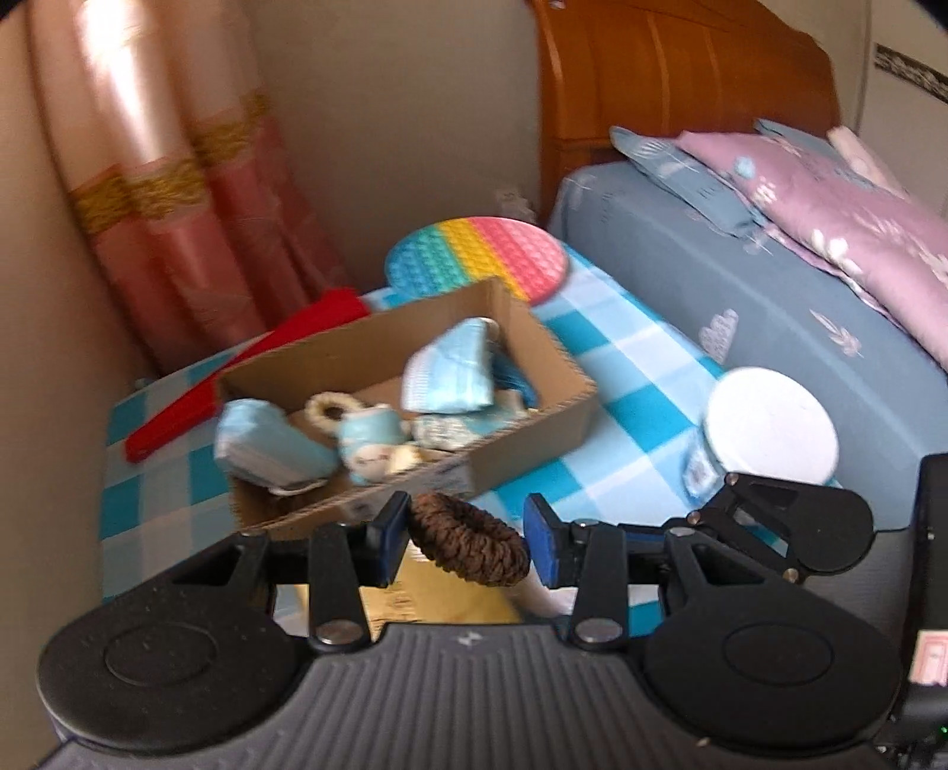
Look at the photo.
Q: If a depth map placed the brown scrunchie at the distance where the white-lidded jar really is, would the mapped distance for the brown scrunchie be too high or too low?
A: too high
Q: With two side-by-side cameras at this spot, which would have the bigger pixel offset between views: the brown scrunchie or the white-lidded jar?
A: the brown scrunchie
Q: When adding a border on one side to centre the white-lidded jar, which side is left without a border, right or left?
A: left
Q: To keep a tool well away from the brown scrunchie, on which side of the white-lidded jar should it wait, right or left in the image?
A: right
